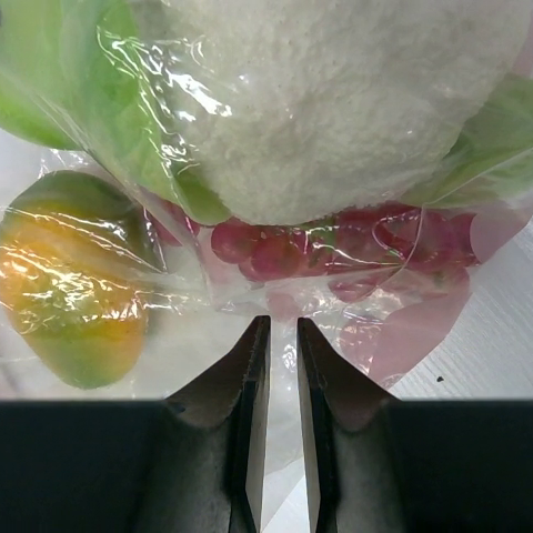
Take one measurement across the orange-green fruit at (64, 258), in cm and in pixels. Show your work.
Real span ≈ 8.0 cm
Edge pixels: (11, 205), (144, 338)
Apparent span = √((144 - 11)² + (338 - 205)²) = 188 px
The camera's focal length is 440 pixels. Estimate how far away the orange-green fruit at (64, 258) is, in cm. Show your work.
Distance = focal length · real span / apparent span = 440 · 8.0 / 188 = 18.7 cm
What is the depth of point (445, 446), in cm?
3.2
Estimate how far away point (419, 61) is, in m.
0.095
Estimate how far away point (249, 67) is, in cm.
8.9
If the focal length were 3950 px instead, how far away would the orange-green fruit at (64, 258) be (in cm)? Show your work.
Distance = focal length · real span / apparent span = 3950 · 8.0 / 188 = 168.1 cm
